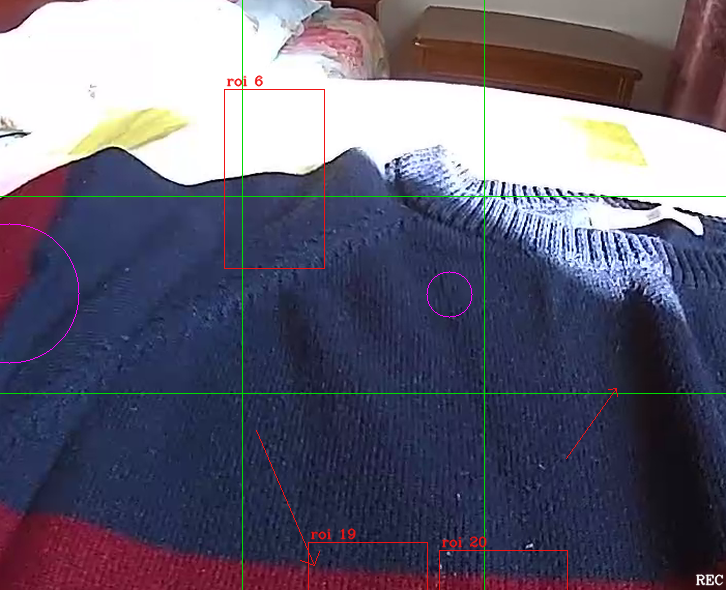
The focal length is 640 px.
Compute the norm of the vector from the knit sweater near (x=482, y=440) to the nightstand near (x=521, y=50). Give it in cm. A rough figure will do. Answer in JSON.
{"estimate_cm": 125}
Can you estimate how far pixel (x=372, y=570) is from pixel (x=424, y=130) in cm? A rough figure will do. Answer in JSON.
{"estimate_cm": 22}
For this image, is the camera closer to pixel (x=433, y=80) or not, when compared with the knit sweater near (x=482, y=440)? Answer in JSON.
{"estimate": false}
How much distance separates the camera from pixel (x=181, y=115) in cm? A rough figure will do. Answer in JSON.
{"estimate_cm": 31}
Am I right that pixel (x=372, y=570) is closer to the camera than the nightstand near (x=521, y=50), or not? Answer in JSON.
{"estimate": true}
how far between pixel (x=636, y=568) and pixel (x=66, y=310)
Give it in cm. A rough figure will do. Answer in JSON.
{"estimate_cm": 16}
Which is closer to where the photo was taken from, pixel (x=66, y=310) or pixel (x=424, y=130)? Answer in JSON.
{"estimate": "pixel (x=66, y=310)"}
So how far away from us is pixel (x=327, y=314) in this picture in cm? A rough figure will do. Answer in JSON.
{"estimate_cm": 17}
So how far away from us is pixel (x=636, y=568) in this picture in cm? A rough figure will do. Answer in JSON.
{"estimate_cm": 11}
